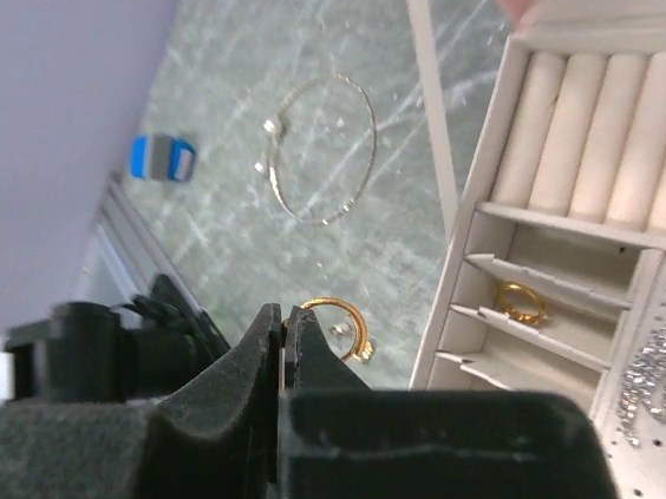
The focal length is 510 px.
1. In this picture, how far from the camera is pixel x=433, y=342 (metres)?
Pixel x=433, y=342 sits about 0.205 metres away.
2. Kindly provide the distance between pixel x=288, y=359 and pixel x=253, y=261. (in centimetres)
About 33.0 centimetres.
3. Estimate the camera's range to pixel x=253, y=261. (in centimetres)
Roughly 42.6 centimetres.
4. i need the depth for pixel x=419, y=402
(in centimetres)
About 3.4 centimetres from the camera.
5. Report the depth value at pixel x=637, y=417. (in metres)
0.158 metres from the camera.
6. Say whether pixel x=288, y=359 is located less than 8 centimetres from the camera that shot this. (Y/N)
N
